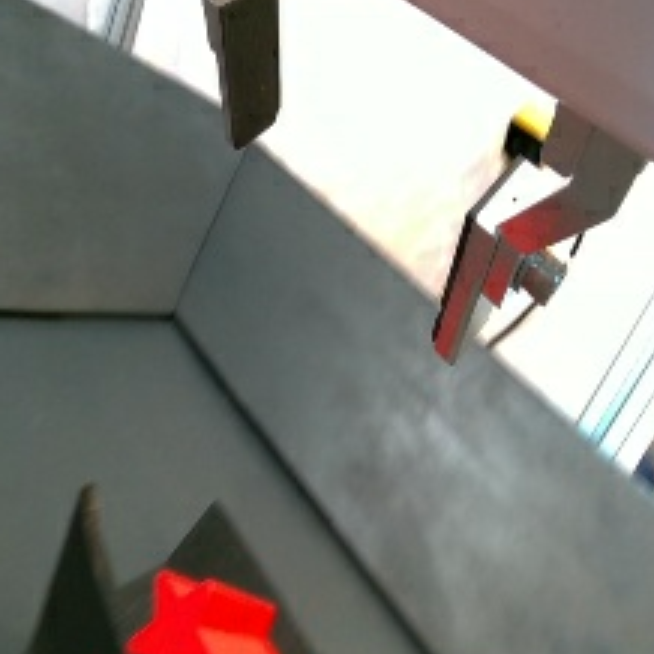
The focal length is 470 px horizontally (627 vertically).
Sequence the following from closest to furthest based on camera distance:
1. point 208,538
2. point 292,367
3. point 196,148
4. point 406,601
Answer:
point 208,538
point 406,601
point 292,367
point 196,148

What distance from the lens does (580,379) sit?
505 millimetres

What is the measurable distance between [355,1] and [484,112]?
22.4 cm

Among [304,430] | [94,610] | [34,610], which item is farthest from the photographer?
[304,430]

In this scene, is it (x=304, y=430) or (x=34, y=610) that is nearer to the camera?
(x=34, y=610)

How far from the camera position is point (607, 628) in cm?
35.6

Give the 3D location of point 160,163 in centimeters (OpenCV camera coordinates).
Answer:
(-17.7, -13.1, 49.0)

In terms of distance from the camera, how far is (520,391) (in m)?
0.44

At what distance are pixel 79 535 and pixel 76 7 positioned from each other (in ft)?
3.04

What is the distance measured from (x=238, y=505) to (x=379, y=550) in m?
0.12

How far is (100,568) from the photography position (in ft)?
0.63

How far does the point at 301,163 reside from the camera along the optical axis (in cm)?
65.5

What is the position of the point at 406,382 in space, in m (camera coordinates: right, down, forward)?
(0.075, 0.039, 0.449)

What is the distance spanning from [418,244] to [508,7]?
1.728 ft

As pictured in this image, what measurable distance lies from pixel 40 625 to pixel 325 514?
227mm

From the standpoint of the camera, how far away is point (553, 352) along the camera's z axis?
52.1cm

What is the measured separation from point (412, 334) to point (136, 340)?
0.878ft

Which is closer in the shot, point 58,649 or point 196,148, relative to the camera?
point 58,649

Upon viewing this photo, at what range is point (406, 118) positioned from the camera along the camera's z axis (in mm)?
589

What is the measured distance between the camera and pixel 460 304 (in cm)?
12.1

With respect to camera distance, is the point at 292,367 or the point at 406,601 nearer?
the point at 406,601

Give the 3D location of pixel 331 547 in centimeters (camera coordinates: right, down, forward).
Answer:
(0.3, 13.5, 38.7)

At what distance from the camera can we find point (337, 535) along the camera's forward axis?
39.7cm
